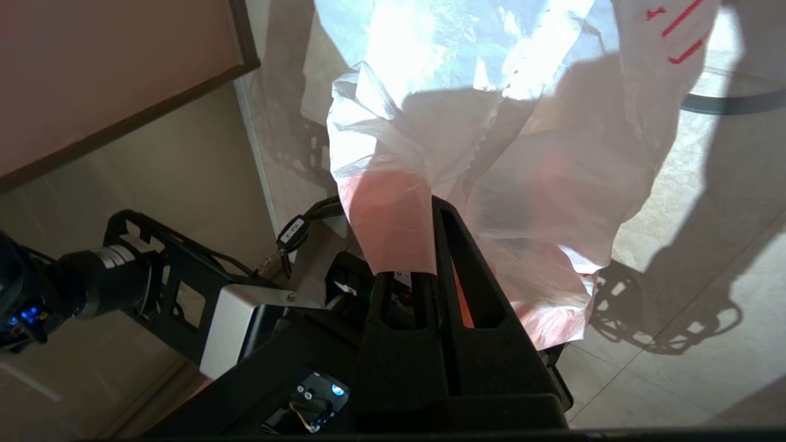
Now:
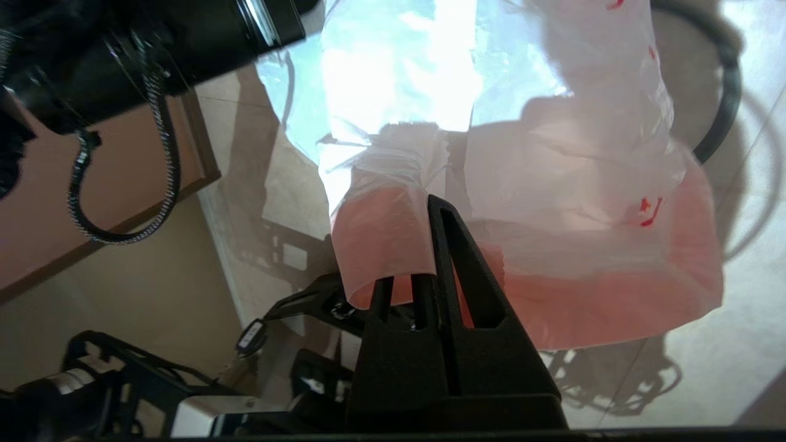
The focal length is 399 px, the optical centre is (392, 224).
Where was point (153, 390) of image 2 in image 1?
[194, 275]
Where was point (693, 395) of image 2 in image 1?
[751, 341]
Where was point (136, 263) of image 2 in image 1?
[171, 152]
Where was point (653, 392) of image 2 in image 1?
[704, 333]
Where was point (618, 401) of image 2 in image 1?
[661, 339]
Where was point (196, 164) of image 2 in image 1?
[234, 48]
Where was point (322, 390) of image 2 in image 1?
[356, 295]
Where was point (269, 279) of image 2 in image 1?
[305, 183]
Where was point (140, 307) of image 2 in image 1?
[176, 198]
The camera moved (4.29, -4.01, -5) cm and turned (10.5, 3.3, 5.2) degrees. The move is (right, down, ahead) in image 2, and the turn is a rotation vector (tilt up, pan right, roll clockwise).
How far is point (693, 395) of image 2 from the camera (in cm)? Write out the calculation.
Same point in image 1: (751, 341)
Lens distortion: small
Corrected for the turn = (751, 341) rotated by (-10.5, -3.3, -5.2) degrees = (745, 384)
Parallax in x = 745 − 693 = 52 px
Pixels from centre = 745 − 392 = 353 px
Depth = (focal length × move right − pixels from centre × move ahead) / parallax = (399 × 4.29 − 353 × (-5)) / 52 = (1711.71 − (-1765)) / 52 = 3476.71 / 52 = 66.9 cm
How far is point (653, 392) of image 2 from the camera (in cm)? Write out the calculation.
Same point in image 1: (704, 333)
Lens distortion: small
Corrected for the turn = (704, 333) rotated by (-10.5, -3.3, -5.2) degrees = (698, 380)
Parallax in x = 698 − 653 = 45 px
Pixels from centre = 698 − 392 = 306 px
Depth = (focal length × move right − pixels from centre × move ahead) / parallax = (399 × 4.29 − 306 × (-5)) / 45 = (1711.71 − (-1530)) / 45 = 3241.71 / 45 = 72.0 cm
